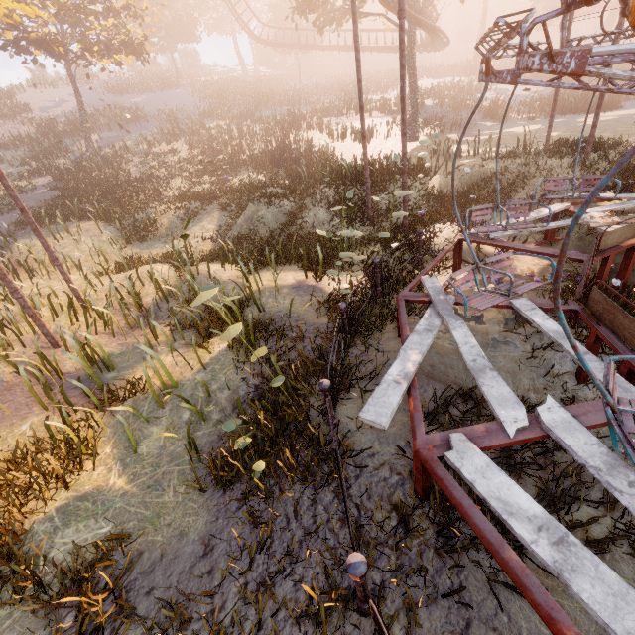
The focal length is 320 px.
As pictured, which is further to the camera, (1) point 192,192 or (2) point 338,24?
(2) point 338,24

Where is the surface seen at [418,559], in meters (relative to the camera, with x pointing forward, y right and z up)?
(3.03, 0.96, -2.31)

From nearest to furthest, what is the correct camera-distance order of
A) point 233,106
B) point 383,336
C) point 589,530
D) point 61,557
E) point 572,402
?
point 589,530, point 61,557, point 572,402, point 383,336, point 233,106

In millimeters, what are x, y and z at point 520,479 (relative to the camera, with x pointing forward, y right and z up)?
(3914, 2501, -2000)

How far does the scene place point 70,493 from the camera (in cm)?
440

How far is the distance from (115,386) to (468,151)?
61.4 feet

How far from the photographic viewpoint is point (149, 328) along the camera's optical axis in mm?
7641

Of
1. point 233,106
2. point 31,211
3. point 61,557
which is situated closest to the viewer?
point 61,557

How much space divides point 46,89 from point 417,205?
193 feet

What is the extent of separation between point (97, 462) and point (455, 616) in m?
5.01

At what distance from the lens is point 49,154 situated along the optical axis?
26.0 meters

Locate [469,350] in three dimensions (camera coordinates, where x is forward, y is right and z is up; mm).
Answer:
(4109, 1971, -430)

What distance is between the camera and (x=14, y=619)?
129 inches

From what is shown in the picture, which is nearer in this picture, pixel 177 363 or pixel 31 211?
pixel 177 363

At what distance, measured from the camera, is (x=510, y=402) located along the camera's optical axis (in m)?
3.41

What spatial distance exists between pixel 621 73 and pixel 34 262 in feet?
60.0

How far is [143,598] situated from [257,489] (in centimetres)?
146

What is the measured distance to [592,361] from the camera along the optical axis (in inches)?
146

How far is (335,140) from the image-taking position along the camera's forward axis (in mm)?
24203

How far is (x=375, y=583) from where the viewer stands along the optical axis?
289 cm

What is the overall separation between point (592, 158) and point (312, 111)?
25.5 metres

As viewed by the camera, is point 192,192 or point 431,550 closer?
point 431,550

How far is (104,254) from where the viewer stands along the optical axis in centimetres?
1399
